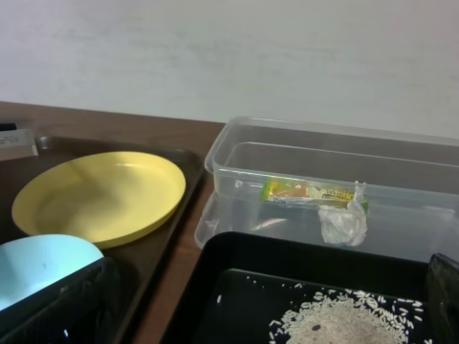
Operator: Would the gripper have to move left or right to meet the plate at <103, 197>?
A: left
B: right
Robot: A
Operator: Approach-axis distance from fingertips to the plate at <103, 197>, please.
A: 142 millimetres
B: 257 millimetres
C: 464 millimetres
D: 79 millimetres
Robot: B
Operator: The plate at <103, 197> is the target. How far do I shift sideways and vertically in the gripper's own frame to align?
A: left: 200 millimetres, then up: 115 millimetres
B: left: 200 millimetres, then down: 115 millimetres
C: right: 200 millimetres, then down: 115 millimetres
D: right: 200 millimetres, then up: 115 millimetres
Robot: B
